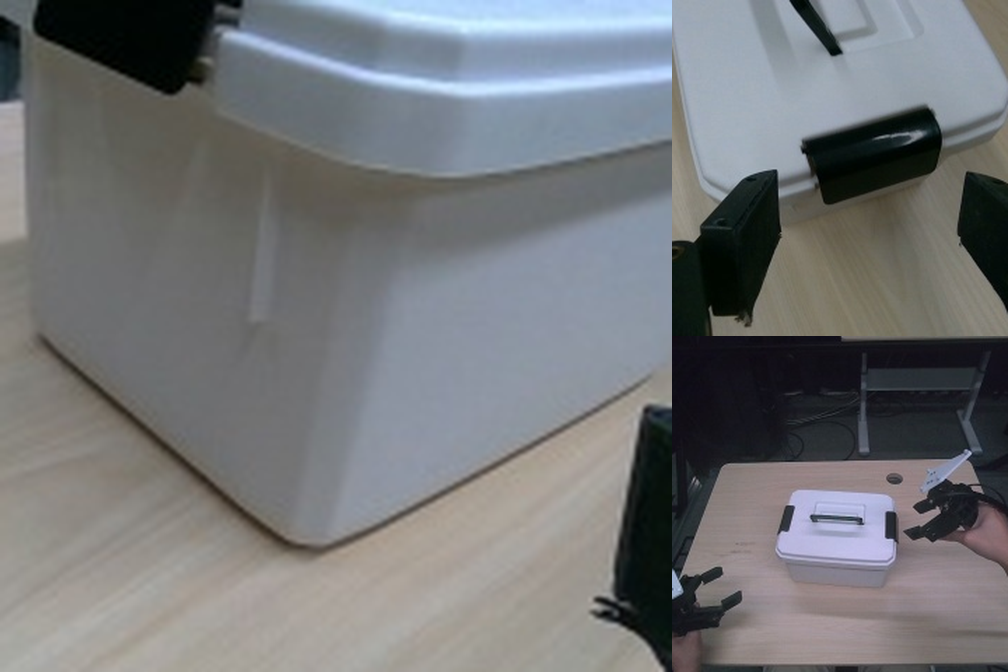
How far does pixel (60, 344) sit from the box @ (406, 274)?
156 millimetres

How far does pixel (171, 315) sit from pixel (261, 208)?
57 millimetres

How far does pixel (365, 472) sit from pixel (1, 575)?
103 millimetres

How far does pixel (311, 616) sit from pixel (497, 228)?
112 millimetres

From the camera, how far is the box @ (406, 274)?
217 millimetres

